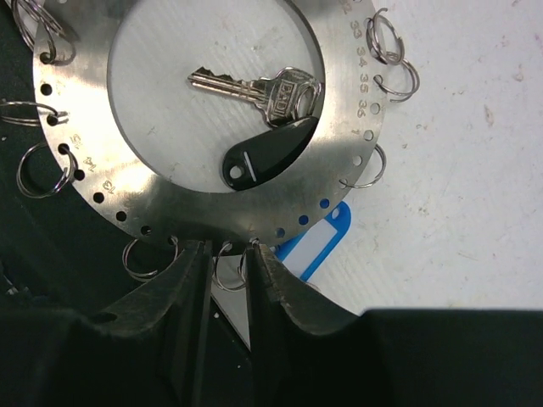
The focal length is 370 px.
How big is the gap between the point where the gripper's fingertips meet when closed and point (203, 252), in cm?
1.9

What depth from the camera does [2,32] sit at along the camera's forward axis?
12.4 cm

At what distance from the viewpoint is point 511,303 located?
0.210m

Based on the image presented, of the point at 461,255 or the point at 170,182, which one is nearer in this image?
the point at 170,182

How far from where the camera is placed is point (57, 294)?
5.68 inches

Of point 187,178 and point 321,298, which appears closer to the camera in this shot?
point 321,298

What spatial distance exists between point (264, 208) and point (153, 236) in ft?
0.155

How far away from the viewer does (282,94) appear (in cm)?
15.3

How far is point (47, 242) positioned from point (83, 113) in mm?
54

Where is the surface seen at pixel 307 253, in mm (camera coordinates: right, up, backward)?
(16, -23, -172)

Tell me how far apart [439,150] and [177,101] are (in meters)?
0.123

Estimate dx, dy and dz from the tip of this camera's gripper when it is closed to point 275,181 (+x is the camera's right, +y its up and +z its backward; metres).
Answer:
(0.019, 0.027, -0.007)

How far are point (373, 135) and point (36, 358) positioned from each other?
6.09 inches

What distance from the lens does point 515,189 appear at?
197 mm

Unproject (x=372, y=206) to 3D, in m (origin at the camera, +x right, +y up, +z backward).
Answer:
(0.046, -0.001, -0.177)

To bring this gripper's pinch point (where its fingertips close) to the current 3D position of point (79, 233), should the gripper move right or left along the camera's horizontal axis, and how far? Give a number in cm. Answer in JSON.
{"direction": "left", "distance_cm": 6.1}

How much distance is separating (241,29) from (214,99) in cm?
3.0

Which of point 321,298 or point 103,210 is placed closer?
point 321,298

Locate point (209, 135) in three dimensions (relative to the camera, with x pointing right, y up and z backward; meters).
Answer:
(-0.026, 0.028, -0.151)

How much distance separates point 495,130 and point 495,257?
65 millimetres

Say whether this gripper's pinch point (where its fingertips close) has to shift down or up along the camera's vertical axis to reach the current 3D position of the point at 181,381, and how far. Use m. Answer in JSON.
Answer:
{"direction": "down", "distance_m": 0.021}

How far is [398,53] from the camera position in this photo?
167 mm

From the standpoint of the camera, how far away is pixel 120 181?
5.59 inches

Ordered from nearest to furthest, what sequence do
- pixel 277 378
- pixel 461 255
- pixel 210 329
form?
pixel 277 378 → pixel 210 329 → pixel 461 255

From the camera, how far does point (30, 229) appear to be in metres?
0.138

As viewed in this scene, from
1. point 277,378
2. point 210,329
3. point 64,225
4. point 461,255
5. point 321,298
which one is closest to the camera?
point 277,378

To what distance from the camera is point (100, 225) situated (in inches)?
5.72
